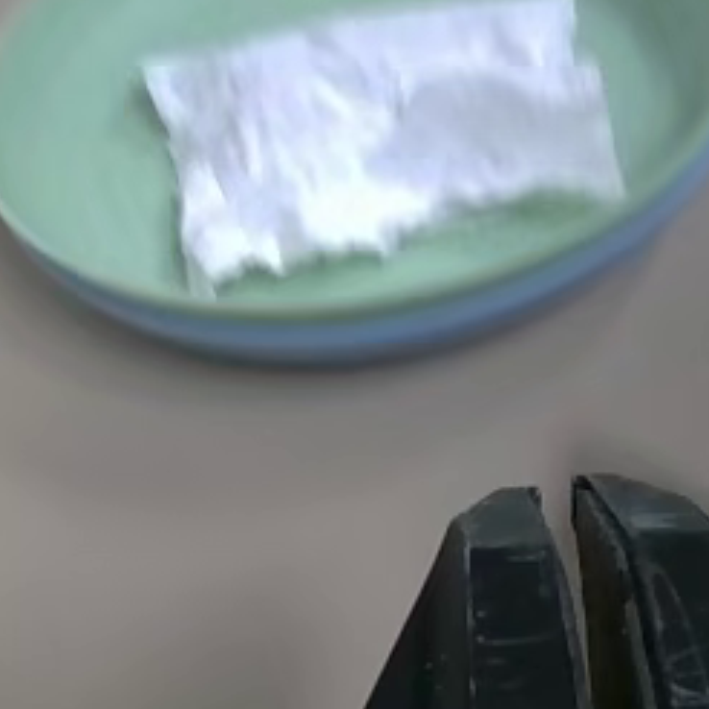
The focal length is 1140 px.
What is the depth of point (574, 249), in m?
0.227
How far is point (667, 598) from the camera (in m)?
0.075
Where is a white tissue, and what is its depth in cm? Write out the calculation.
Pixel: (335, 136)
Endpoints: (181, 175), (600, 83)
Apparent size = √((600 − 181)² + (175 − 83)²) = 429 px
Physical size ≈ 10.6 cm
Distance = focal length × physical size / apparent size = 1140 × 10.6 / 429 = 28.2 cm
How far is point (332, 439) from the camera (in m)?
0.243
